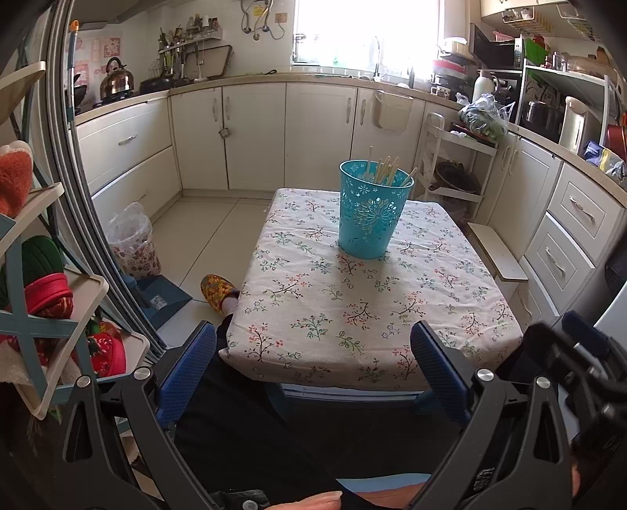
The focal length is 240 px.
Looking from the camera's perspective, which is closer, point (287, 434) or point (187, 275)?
point (287, 434)

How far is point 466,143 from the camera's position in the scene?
86.0cm

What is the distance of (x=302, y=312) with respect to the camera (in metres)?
0.350

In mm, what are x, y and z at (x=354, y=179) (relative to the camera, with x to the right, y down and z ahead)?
(68, -120, 366)

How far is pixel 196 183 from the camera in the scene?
143.4cm

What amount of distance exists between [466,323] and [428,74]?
1809 millimetres

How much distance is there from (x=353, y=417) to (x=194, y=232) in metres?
1.161

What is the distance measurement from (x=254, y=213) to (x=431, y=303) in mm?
1185

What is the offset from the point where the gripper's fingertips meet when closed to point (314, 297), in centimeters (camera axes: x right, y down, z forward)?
(0.4, 3.1, 24.4)

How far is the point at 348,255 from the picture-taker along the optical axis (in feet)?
1.523

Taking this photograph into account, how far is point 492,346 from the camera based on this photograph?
11.49 inches

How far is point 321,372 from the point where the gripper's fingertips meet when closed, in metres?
0.194

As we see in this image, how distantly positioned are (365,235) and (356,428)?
541 mm

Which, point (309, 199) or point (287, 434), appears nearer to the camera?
point (287, 434)

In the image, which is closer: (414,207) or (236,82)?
(414,207)

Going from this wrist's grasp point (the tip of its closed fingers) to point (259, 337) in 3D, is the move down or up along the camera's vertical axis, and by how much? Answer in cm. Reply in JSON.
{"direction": "down", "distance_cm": 7.6}

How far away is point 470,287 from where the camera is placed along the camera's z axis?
1.317 ft

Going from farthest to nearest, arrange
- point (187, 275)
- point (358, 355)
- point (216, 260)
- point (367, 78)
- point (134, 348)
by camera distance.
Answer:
1. point (367, 78)
2. point (216, 260)
3. point (187, 275)
4. point (134, 348)
5. point (358, 355)

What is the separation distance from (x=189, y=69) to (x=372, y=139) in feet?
4.711

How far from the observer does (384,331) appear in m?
0.329

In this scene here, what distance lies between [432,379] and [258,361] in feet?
0.814

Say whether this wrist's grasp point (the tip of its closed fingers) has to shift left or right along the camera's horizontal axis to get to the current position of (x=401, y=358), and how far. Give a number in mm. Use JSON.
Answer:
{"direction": "right", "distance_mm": 122}

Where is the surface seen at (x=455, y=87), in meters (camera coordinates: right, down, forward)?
(0.920, -1.072, 1.063)

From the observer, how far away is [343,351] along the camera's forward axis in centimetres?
30.0

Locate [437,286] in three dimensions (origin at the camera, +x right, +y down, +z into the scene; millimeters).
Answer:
(233, 59, 405)

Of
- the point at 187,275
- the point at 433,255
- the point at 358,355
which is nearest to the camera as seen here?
the point at 358,355

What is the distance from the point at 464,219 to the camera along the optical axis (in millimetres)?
1167
